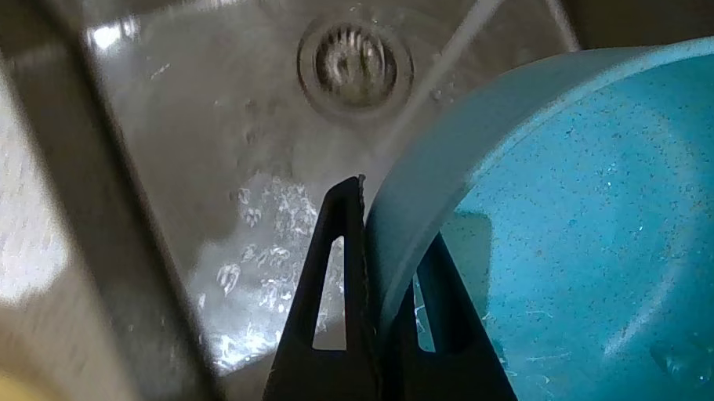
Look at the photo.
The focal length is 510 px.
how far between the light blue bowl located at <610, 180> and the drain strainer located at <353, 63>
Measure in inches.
15.2 in

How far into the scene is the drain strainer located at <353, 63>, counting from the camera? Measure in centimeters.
49.7 cm

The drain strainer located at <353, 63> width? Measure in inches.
4.5 in

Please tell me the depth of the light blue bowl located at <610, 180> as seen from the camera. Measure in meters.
0.144 m

